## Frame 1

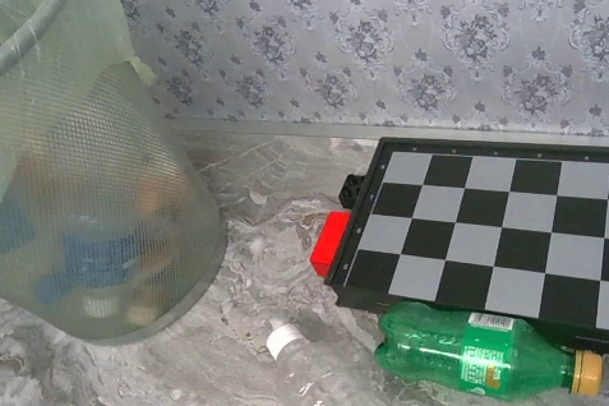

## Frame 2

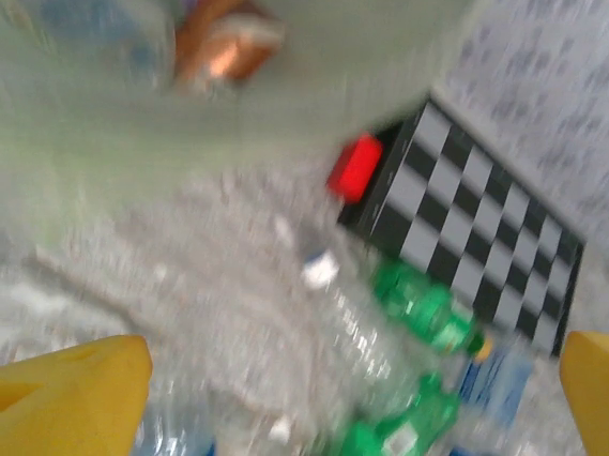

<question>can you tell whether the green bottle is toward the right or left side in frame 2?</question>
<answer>Right.</answer>
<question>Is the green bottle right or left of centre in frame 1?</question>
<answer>Right.</answer>
